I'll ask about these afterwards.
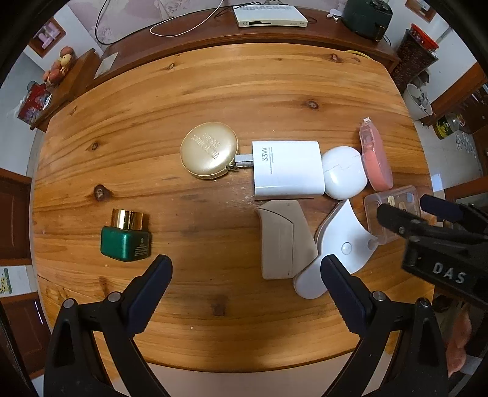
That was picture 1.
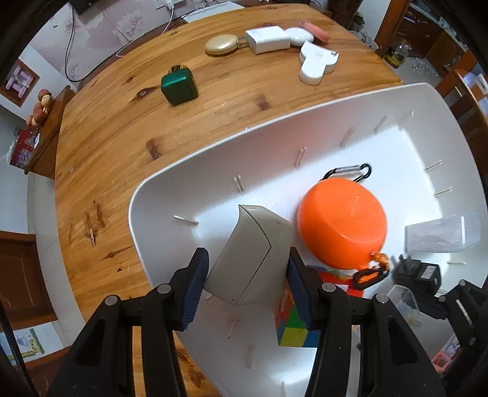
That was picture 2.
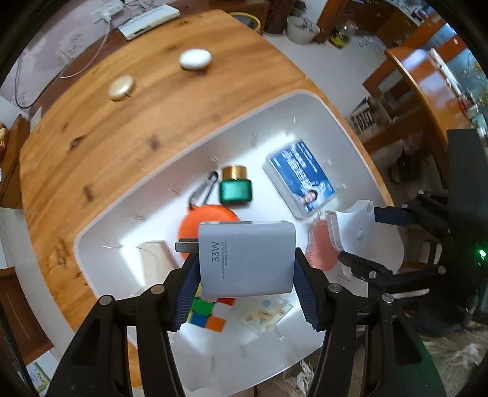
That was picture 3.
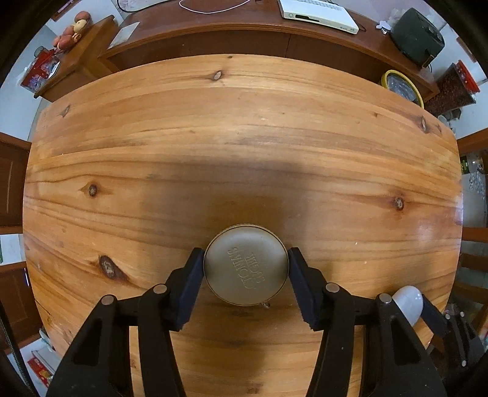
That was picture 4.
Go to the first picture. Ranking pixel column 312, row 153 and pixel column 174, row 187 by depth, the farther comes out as pixel column 174, row 187.
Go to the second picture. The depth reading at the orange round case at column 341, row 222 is 4.4 inches.
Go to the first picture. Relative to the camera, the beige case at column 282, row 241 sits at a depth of 5.2 inches.
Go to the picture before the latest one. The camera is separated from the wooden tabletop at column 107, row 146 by 8.8 inches.
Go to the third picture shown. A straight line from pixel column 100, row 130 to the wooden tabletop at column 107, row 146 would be 1.6 inches long.
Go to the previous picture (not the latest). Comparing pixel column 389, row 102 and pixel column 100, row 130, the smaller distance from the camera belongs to pixel column 100, row 130.
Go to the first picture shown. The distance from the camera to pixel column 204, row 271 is 6.1 inches.
